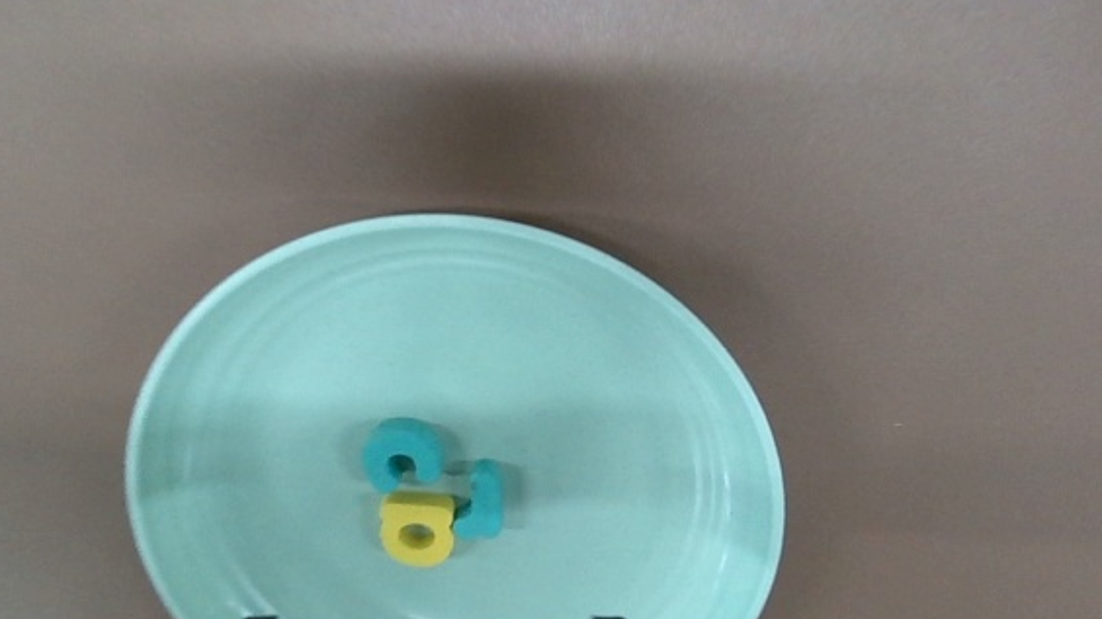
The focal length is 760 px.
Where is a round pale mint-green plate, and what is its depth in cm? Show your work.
Location: (557, 366)
Edge pixels: (127, 490), (780, 490)
Apparent span = 780 − 127 = 653 px
Real span ≈ 19.1 cm
Distance from the camera = focal length × real span / apparent span = 760 × 19.1 / 653 = 22.2 cm
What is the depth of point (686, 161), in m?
0.20
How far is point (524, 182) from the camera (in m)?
0.21
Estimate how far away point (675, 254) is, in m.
0.22
